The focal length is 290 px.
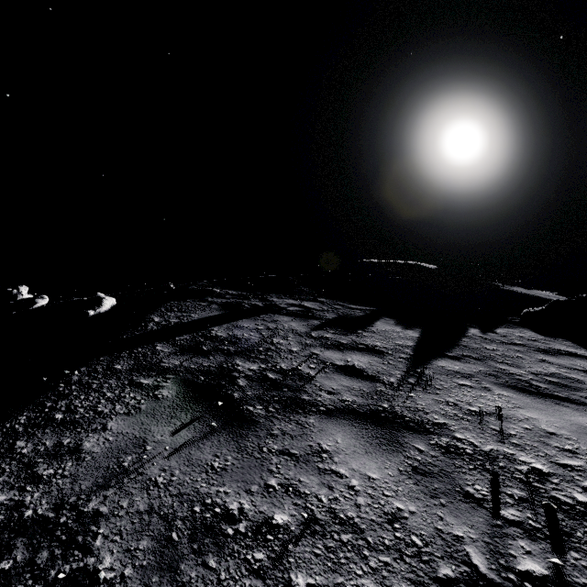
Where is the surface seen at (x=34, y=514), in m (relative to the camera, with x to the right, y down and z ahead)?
(-1.50, 1.28, 1.70)

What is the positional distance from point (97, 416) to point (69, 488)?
0.86m

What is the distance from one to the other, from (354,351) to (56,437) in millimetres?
3867

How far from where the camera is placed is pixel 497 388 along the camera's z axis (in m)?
3.90

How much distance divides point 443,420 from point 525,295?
46.6ft

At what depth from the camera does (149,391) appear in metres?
3.22

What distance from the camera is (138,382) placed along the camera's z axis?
3.38 m

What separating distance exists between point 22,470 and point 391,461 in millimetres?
2635

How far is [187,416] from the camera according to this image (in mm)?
2750

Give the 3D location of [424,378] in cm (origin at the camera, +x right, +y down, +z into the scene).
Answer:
(180, 117, 404)

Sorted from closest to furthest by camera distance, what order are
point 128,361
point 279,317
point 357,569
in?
point 357,569
point 128,361
point 279,317

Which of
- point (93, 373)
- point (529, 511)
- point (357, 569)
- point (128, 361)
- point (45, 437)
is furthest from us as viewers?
point (128, 361)

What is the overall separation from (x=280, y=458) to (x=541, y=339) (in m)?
7.28

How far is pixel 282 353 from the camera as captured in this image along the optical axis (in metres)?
4.57

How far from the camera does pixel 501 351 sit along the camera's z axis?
216 inches

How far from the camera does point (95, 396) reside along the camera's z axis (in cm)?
303

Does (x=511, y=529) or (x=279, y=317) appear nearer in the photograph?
(x=511, y=529)

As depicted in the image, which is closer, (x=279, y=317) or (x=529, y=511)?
(x=529, y=511)

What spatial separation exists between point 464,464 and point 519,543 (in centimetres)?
66

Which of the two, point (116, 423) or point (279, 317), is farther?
point (279, 317)

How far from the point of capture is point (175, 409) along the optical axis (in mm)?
2869

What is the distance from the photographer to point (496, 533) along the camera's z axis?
1708mm

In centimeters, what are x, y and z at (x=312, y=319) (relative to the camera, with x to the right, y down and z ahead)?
(44, 61, 680)
